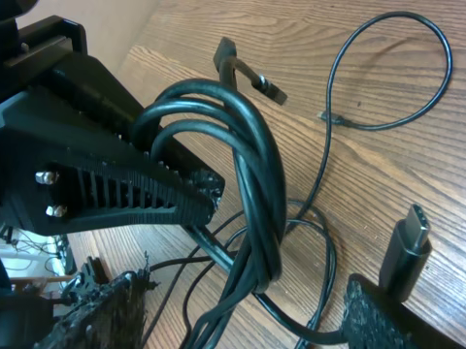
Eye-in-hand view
fingertips to the small plug at (410, 247) (cm; positive means right and up and forward): (4.0, 2.2, -0.8)
